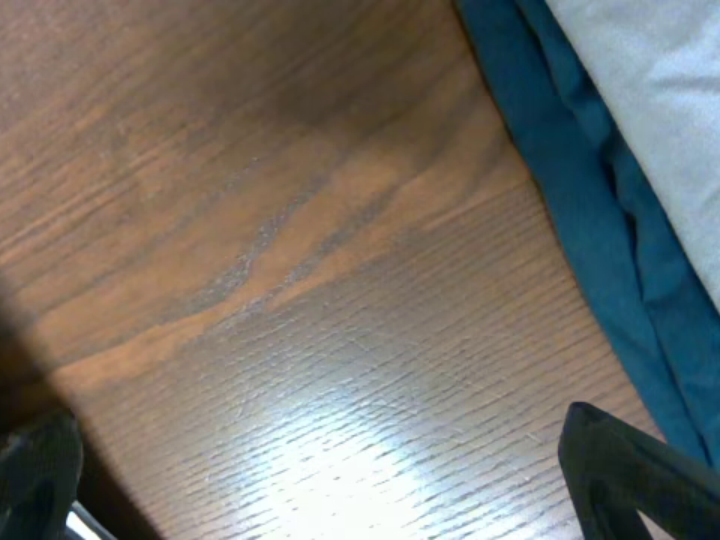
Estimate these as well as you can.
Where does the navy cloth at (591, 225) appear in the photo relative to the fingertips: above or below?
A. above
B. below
A
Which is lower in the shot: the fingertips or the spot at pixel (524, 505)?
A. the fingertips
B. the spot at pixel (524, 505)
B
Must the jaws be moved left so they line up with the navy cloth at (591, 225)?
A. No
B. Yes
A
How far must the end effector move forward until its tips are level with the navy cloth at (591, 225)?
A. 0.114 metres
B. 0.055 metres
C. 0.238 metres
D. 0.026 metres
A
